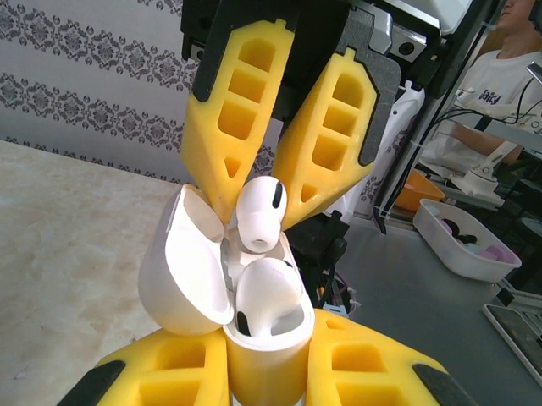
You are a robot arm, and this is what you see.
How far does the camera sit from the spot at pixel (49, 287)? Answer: 395 millimetres, roughly.
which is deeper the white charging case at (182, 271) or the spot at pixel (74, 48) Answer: The spot at pixel (74, 48) is further.
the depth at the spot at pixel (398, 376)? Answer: The spot at pixel (398, 376) sits about 59 millimetres away.
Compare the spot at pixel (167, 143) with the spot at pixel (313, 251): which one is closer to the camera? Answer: It looks like the spot at pixel (313, 251) is nearer.
